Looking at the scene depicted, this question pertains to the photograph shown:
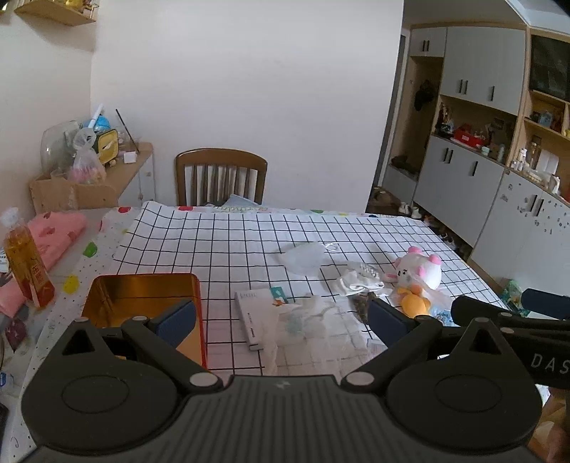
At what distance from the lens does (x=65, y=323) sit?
1.065 feet

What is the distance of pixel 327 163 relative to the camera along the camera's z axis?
1.47 meters

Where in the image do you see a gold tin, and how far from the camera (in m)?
(143, 303), 0.409 m

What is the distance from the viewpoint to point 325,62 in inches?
45.33

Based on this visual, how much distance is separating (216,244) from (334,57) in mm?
1178

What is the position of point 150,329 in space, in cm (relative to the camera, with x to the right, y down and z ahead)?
(-5.2, 3.6, 9.1)

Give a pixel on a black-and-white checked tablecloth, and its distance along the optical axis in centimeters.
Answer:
(221, 246), 59.0 centimeters

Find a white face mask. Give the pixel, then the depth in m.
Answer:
(306, 255), 0.575 m

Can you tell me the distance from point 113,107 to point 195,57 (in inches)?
18.66

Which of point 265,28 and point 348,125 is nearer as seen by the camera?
point 265,28

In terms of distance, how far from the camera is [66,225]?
1.697 ft

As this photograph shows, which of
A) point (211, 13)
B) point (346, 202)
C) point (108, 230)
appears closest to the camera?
point (108, 230)

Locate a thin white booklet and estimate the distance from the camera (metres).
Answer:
(251,313), 0.406 metres

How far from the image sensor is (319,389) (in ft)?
0.18

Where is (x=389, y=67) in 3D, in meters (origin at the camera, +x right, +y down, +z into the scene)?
(0.613, -0.977, 1.222)

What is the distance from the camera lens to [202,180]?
1296mm

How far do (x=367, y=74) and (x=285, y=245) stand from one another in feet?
3.91

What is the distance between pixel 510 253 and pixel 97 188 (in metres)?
2.59

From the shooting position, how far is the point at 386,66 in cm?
121.3

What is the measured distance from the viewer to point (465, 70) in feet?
5.64

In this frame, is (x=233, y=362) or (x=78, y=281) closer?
(x=233, y=362)

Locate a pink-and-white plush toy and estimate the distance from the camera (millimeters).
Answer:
(420, 271), 475 millimeters
